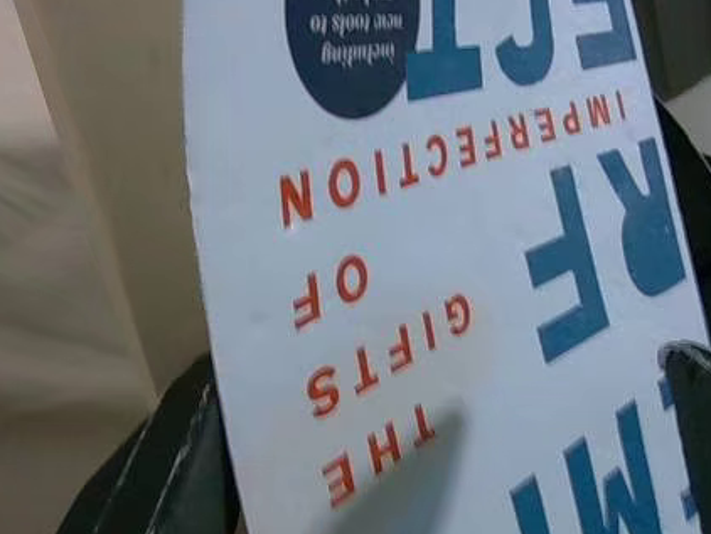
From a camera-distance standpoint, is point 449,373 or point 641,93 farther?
point 641,93

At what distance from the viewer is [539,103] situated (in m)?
0.141

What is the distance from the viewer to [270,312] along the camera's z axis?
0.092 m

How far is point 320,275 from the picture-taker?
9.9 cm

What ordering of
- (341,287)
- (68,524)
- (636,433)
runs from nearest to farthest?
(68,524), (341,287), (636,433)

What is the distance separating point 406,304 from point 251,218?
35mm

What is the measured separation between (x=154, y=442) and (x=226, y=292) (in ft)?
0.063

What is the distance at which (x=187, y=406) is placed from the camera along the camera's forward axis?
8.4 centimetres

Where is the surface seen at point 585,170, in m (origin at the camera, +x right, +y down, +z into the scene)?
(0.052, -0.022, 0.153)

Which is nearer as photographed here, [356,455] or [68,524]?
[68,524]

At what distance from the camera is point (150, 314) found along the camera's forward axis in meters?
0.116

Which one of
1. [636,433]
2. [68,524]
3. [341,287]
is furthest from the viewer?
[636,433]

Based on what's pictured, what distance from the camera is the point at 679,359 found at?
0.103 meters

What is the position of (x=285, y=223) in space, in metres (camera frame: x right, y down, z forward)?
(-0.009, -0.006, 0.094)

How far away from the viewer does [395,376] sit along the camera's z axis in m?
0.112

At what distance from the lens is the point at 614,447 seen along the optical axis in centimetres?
15.3

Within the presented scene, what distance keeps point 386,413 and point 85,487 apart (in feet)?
0.155

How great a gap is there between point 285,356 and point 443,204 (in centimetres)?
4.2

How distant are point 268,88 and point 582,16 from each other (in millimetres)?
98

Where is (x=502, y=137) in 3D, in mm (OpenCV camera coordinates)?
(29, -25, 132)

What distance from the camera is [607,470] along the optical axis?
0.151 meters

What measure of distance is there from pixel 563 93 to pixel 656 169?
44 mm

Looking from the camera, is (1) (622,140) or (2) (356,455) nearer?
(2) (356,455)
